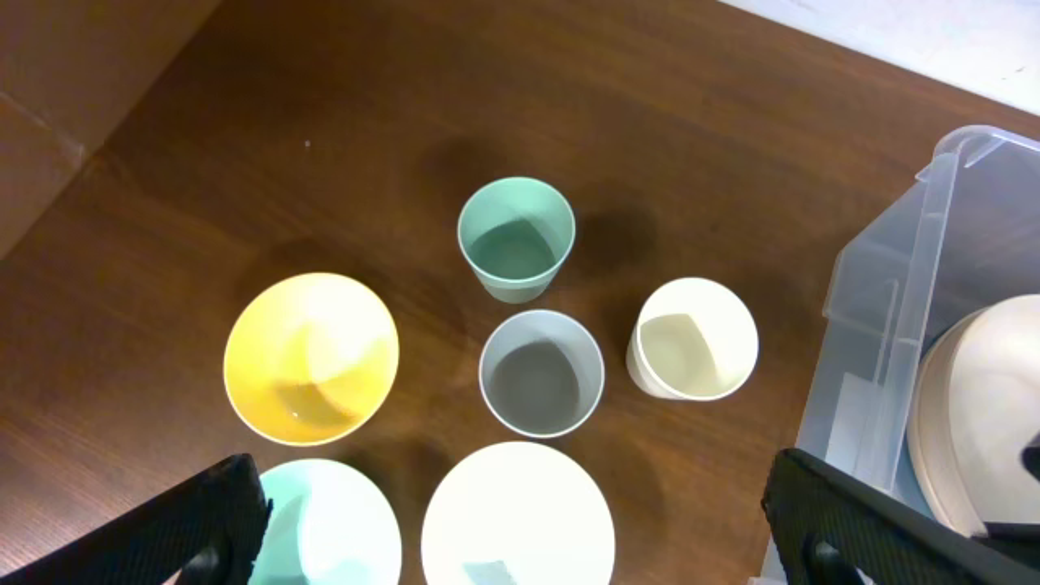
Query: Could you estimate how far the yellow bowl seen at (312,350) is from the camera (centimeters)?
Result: About 40.4 centimeters
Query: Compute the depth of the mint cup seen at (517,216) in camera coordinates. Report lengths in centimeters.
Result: About 40.0 centimeters
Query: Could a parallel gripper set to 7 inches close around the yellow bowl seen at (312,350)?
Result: Yep
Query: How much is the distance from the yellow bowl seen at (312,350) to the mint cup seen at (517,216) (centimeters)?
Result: About 18.7 centimeters
